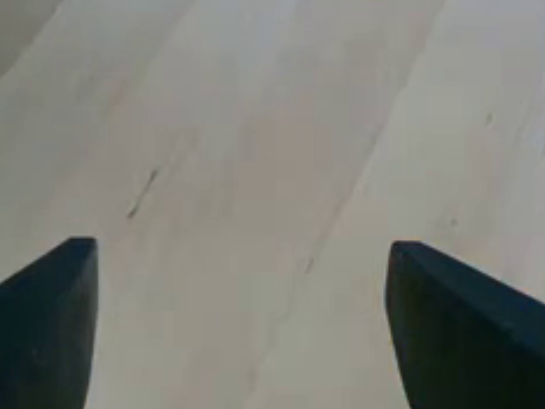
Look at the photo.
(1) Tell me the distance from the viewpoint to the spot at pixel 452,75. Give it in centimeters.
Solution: 31.1 centimeters.
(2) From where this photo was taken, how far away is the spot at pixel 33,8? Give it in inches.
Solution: 11.8 inches from the camera.
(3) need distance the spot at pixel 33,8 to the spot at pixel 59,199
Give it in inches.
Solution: Approximately 3.5 inches.
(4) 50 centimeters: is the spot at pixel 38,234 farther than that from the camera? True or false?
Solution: False
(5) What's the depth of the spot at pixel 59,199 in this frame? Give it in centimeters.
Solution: I'd estimate 27.0 centimeters.
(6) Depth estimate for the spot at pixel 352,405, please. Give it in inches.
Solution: It's about 10.1 inches away.
